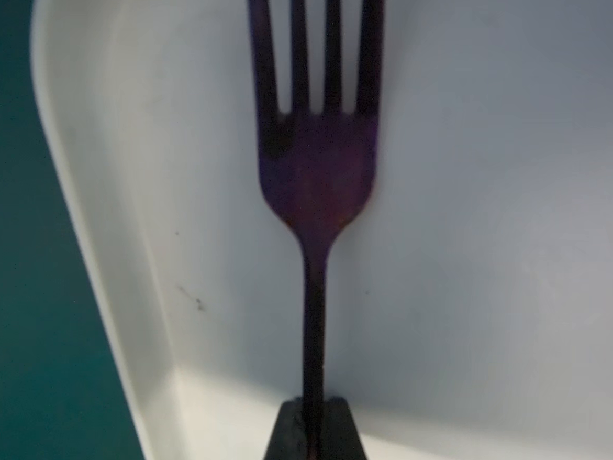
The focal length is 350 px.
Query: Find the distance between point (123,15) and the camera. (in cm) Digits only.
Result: 7.2
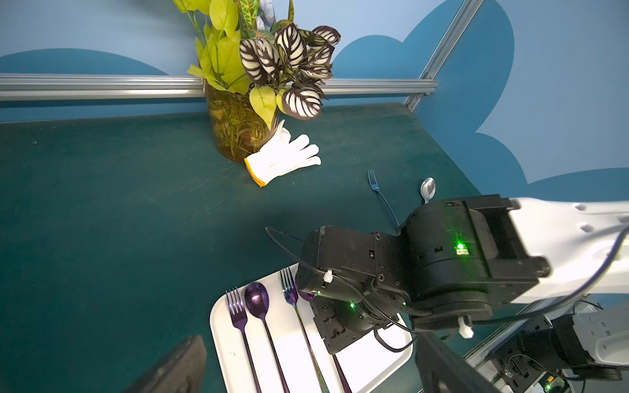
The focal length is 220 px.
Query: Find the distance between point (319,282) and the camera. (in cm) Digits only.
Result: 19.8
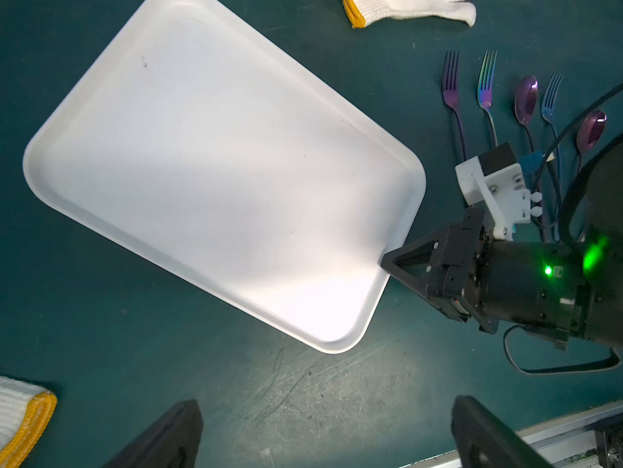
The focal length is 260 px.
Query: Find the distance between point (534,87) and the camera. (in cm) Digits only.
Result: 33.4
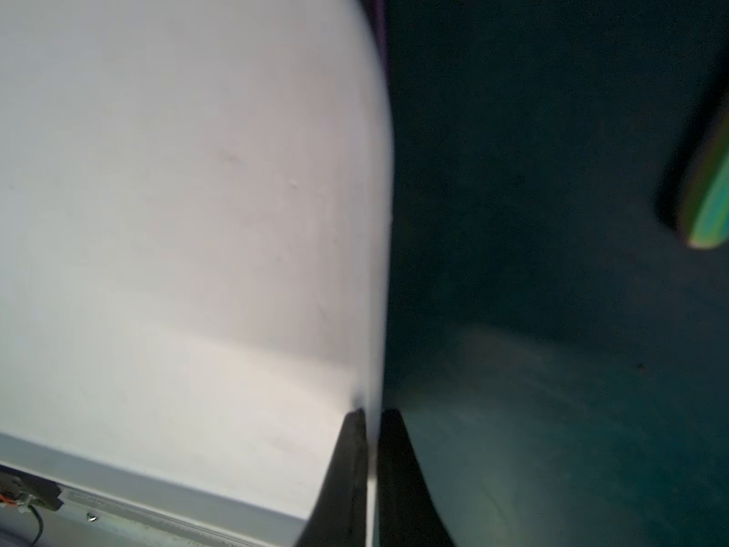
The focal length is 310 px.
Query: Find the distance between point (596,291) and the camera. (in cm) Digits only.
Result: 6.4
